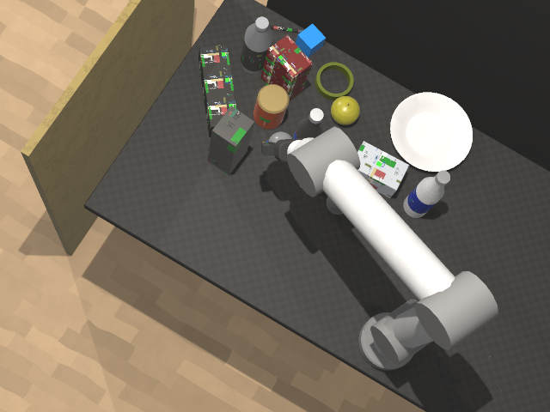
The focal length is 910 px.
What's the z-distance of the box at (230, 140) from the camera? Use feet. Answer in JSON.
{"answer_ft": 6}

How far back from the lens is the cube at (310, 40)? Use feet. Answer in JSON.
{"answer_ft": 7}

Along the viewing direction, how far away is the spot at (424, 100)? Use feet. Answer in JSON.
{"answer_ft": 7}

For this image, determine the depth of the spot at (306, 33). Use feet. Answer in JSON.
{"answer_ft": 7}

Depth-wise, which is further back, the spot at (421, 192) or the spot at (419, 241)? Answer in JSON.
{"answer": "spot at (421, 192)"}

